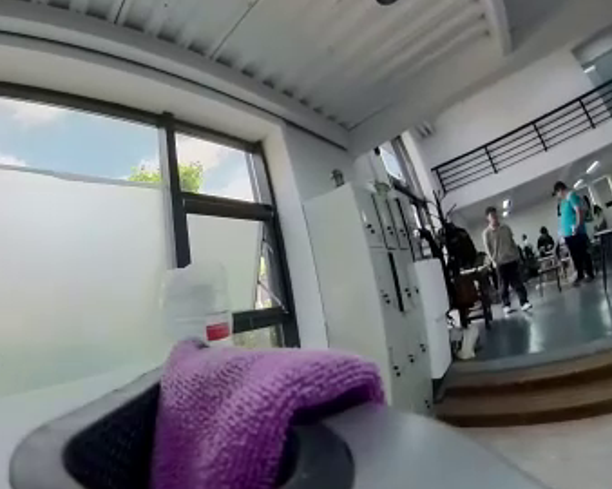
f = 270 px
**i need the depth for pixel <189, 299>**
0.88 m

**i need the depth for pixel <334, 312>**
1.96 m

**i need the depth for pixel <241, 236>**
2.10 m

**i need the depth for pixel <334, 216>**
1.99 m

